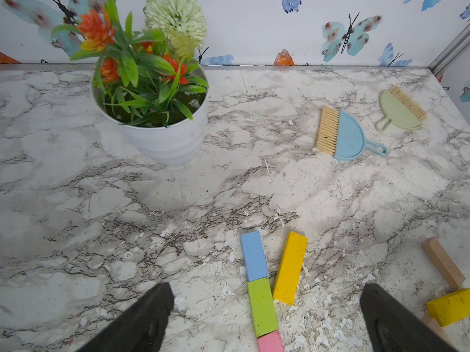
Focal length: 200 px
Planning a pinch grasp on the green block near (263, 311): how wide is it? A rough figure will do. Tell me briefly. I'd say 3 centimeters.
How far is the blue block near (255, 259) away from the green block near (263, 311)? A rough figure will do. Tell me briefly. roughly 6 centimeters
